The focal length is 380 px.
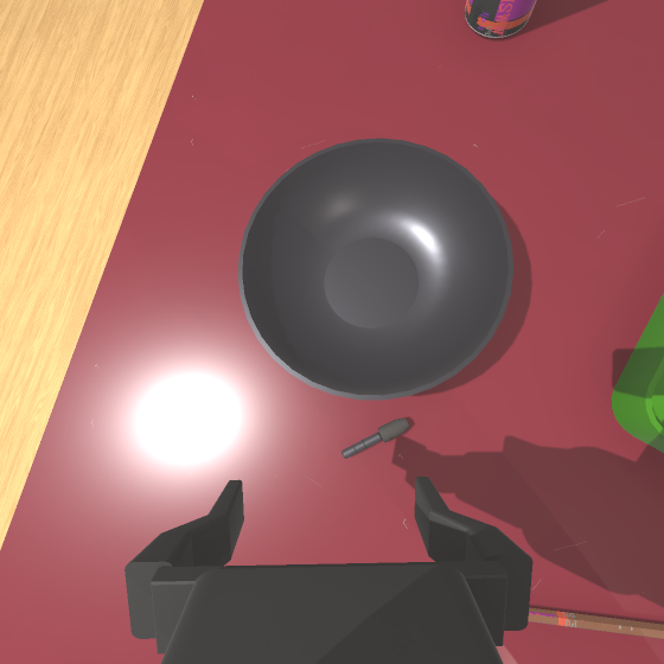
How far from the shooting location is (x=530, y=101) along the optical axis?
30.5 cm

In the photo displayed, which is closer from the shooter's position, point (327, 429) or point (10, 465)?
point (327, 429)

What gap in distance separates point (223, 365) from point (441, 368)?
161 millimetres

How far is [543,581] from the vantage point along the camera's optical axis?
0.248 m

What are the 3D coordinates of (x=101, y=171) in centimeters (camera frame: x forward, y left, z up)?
(118.0, 70.8, 49.3)

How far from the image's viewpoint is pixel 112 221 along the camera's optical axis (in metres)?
1.146

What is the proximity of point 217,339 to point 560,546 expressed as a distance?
0.277 meters

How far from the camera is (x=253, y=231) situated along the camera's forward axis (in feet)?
0.862

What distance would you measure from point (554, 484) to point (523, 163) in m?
0.236

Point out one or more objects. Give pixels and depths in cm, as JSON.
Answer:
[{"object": "pencil", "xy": [597, 623], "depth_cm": 23.5}, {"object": "plug", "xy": [383, 434], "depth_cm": 26.3}, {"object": "bowl", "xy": [375, 269], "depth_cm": 29.1}]

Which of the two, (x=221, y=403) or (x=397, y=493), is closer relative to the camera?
(x=397, y=493)

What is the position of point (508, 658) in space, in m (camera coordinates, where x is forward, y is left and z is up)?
(0.243, -0.111, -0.206)

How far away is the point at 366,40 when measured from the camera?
0.331 meters

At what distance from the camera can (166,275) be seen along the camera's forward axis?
31.3 centimetres

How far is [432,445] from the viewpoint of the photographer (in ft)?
0.884

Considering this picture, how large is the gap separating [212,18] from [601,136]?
1.145ft

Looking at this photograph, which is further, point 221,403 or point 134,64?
point 134,64

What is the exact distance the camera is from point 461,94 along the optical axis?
1.026 ft
